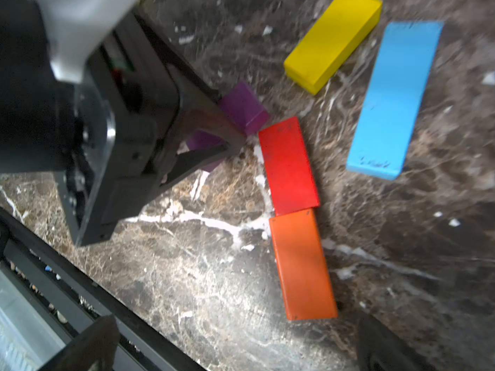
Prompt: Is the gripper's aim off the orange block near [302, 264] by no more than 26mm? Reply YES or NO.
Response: NO

